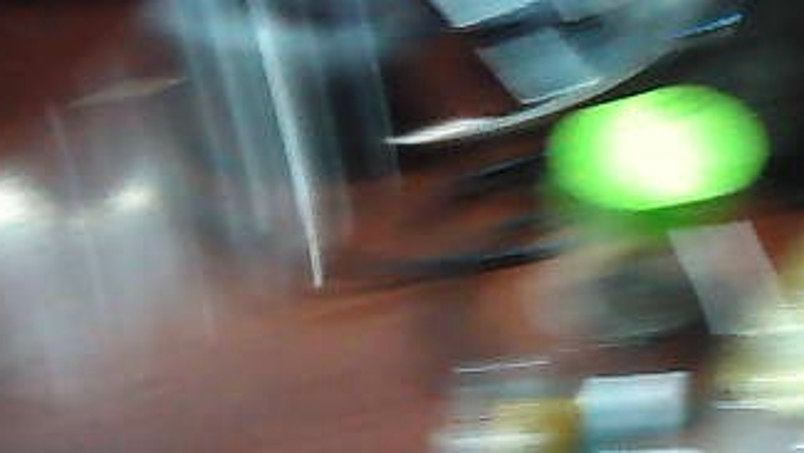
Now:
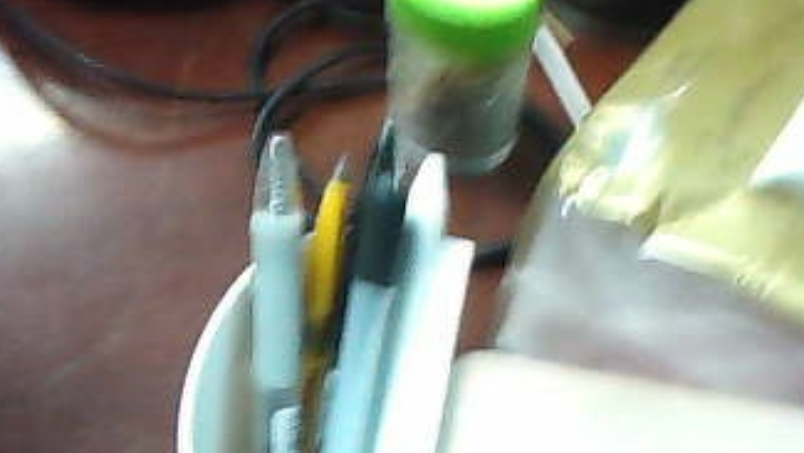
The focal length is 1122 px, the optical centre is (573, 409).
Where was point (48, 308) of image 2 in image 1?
out of view
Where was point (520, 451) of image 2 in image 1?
out of view
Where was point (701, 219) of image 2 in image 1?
out of view
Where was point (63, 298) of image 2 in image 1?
out of view
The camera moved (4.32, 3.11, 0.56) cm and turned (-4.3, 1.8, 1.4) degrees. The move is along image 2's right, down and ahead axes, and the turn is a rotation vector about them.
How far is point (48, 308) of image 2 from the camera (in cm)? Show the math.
In image 1: out of view, so can't triangulate
Depth ≈ 35.5 cm
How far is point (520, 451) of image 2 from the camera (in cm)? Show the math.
In image 1: out of view, so can't triangulate
Depth ≈ 25.2 cm
